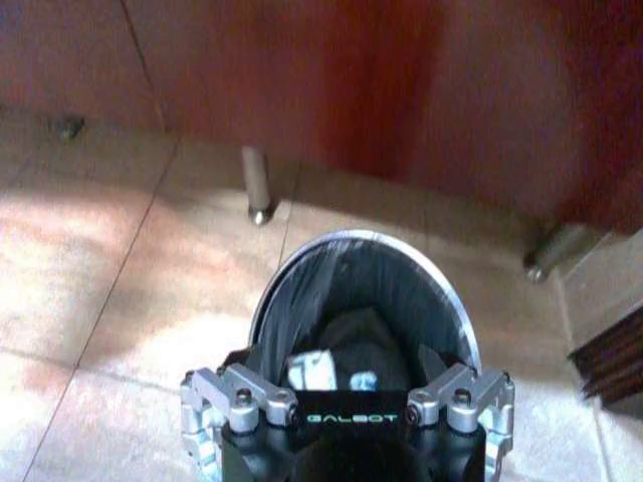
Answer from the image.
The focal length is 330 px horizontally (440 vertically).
What's the range from the camera to the tiled floor near [111, 250]? Measure in inches. Digits only.
26.8
What's the range from the camera to pixel [499, 277]? Measure in inches. Digits only.
27.9
What's the range from the camera to pixel [344, 54]? Measure in inches. Digits only.
16.3
What's the range from the camera to pixel [30, 112]? Measure in inches. Digits only.
32.3
What's the range from the camera to pixel [149, 89]? Measure in inches. Digits only.
19.8
What's the range from the camera to pixel [503, 240]? Measure in inches. Digits only.
29.6
What's the length of the vector from pixel [149, 89] to pixel [627, 336]? Measure in inches. Digits only.
31.9
